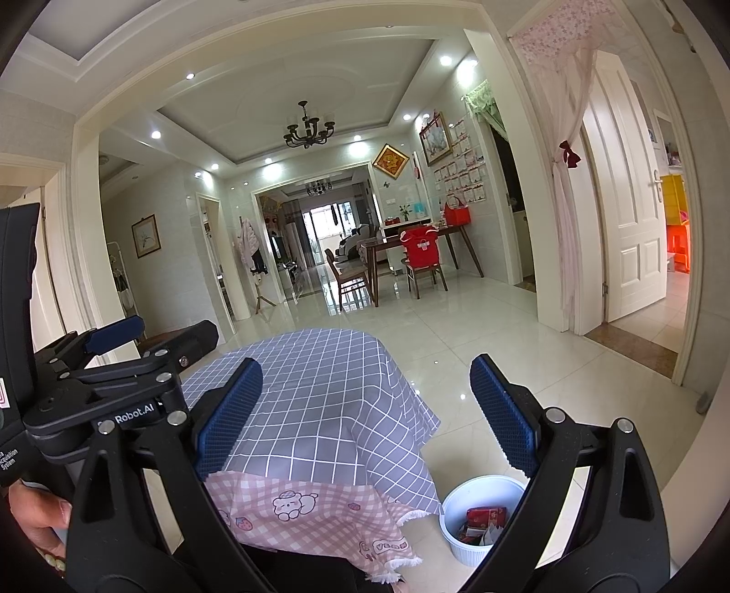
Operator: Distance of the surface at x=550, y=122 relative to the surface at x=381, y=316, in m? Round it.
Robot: 2.4 metres
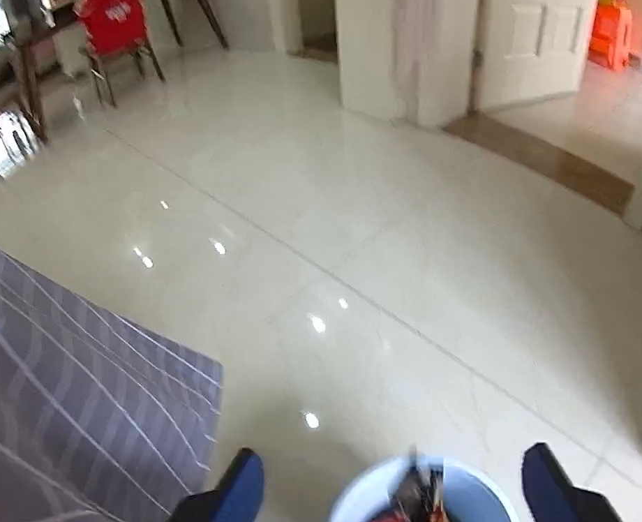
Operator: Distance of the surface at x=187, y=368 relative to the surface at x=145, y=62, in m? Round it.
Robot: 3.3 metres
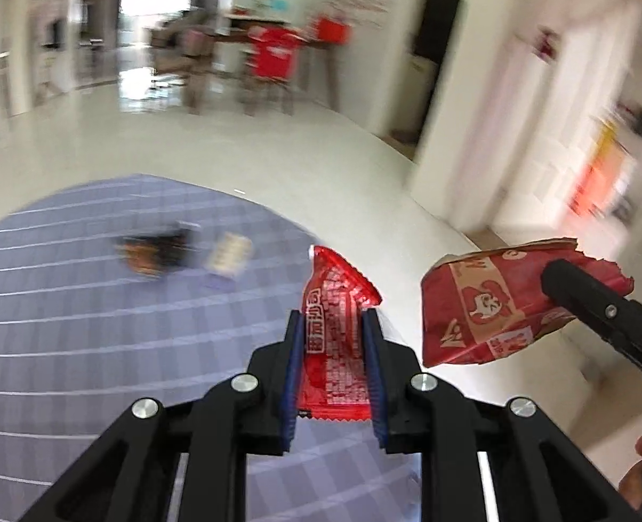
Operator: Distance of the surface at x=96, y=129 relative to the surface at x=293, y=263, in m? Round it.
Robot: 2.7 metres
